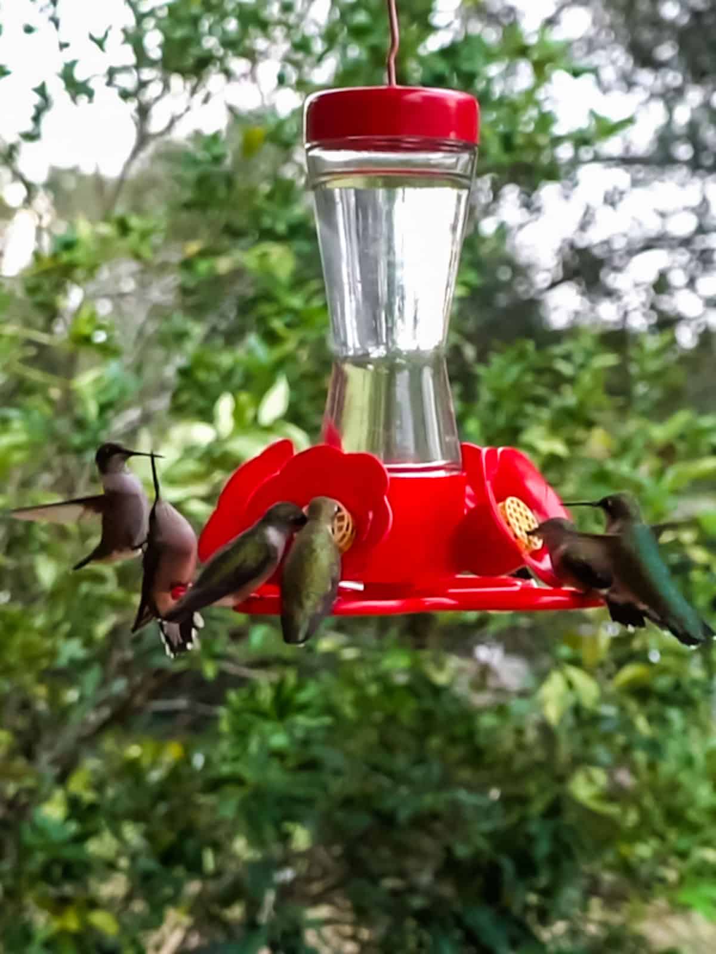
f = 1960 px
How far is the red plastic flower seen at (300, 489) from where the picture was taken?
79.7cm
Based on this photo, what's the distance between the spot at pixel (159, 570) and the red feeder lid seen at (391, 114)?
20.0cm
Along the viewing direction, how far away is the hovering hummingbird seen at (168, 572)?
77.8cm
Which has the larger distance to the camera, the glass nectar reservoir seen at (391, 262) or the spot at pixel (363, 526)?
the glass nectar reservoir seen at (391, 262)
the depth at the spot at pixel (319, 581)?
70.3cm
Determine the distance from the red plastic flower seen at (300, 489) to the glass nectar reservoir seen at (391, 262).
21.5cm
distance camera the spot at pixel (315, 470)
79.3cm
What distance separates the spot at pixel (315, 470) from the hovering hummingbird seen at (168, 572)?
7.2cm
